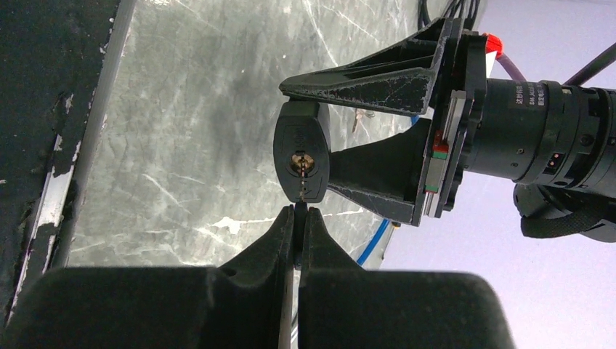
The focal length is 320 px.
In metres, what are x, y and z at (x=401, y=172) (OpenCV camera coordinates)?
(0.057, 0.000, 0.204)

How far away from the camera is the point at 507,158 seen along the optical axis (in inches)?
6.66

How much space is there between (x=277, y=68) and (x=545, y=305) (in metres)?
0.715

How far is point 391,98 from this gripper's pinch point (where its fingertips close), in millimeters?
69

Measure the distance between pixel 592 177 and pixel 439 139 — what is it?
3.13 inches

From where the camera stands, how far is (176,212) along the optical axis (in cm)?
22.7

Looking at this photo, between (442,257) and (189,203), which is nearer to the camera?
(189,203)

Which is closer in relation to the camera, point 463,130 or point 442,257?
point 463,130

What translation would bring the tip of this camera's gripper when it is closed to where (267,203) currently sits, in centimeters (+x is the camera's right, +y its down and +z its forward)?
(-4.0, 1.1, 16.3)

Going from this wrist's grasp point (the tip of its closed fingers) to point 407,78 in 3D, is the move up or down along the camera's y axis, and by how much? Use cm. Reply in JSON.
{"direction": "up", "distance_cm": 6.1}

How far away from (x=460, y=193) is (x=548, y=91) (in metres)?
0.606

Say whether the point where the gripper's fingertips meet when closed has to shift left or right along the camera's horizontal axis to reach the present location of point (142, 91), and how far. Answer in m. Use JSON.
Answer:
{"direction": "left", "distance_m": 0.092}

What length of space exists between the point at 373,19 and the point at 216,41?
0.689 ft

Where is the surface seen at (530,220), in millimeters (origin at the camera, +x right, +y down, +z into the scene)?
(163, 36, 235)

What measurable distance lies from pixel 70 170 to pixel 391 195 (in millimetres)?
176

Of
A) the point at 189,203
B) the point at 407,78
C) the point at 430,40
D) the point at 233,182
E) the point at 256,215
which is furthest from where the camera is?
the point at 256,215

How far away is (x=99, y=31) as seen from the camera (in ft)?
0.492

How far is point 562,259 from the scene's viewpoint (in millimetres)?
621

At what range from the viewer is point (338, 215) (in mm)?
464

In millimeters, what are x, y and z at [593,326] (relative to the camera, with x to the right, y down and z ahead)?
(531, 289, 592)

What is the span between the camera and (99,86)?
0.523 feet

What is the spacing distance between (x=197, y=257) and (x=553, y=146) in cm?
25.5

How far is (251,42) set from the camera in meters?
0.226

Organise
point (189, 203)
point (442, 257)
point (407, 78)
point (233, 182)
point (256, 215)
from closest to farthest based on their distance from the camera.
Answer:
point (407, 78), point (189, 203), point (233, 182), point (256, 215), point (442, 257)

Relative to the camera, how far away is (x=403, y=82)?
0.144 m

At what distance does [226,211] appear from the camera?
26.8cm
